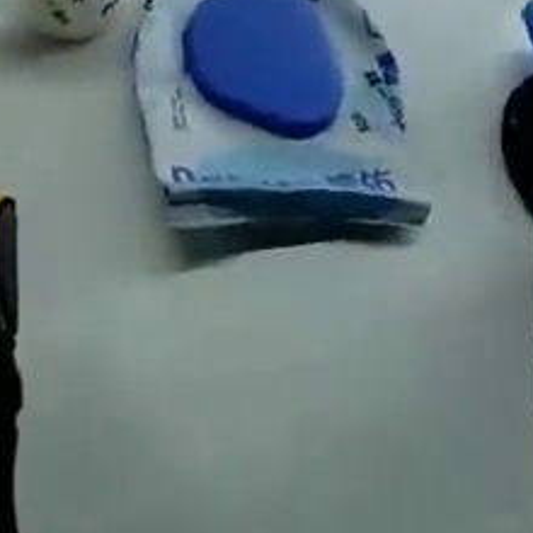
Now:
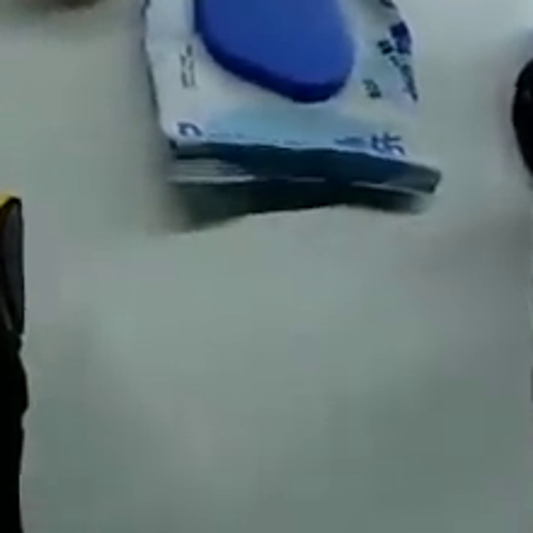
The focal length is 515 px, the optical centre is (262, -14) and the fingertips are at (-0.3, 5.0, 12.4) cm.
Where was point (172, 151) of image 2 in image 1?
[166, 198]
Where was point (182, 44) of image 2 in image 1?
[173, 87]
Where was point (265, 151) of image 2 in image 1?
[256, 194]
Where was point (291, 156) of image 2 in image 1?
[283, 197]
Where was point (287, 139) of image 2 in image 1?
[278, 179]
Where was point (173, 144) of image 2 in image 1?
[166, 190]
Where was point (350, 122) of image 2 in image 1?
[340, 158]
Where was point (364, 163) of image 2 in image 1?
[355, 201]
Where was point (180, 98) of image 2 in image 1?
[172, 142]
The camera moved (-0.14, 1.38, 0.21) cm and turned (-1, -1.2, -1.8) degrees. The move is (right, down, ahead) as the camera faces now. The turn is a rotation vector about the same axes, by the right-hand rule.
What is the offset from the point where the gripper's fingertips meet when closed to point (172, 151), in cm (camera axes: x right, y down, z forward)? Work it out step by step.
In image 1: (166, 198)
Lens distortion: too large to triangulate
Estimated depth ~ 16.1 cm
Right of the camera ~ -2.9 cm
Down from the camera ~ 5.4 cm
Offset = (right, down, depth) - fingertips = (-2.9, 5.4, 16.1) - (-0.3, 5.0, 12.4) = (-2.6, 0.4, 3.7) cm
Between the fingers? no
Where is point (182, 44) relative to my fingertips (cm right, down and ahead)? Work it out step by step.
In image 1: (173, 87)
Lens distortion: small
Without the rotation = (173, 87) rotated by (1, 1.2, 1.8) degrees = (181, 75)
Parallax in y = 75 - 44 = 31 px
Pixels from centre = 75 - (-14) = 89 px
Depth = (focal length * move down - pixels from centre * move ahead) / parallax = (515 * 1.38 - 89 * 0.21) / 31 = (710.7 - 18.69) / 31 = 692.01 / 31 = 22.3 cm
Right of the camera = (x - centre x) * depth / focal length = (182 - 262) * 22.3 / 515 = -3.5 cm
Down from the camera = (y - centre y) * depth / focal length = (44 - (-14)) * 22.3 / 515 = 2.5 cm
Offset = (right, down, depth) - fingertips = (-3.5, 2.5, 22.3) - (-0.3, 5.0, 12.4) = (-3.2, -2.5, 9.9) cm
Between the fingers? no
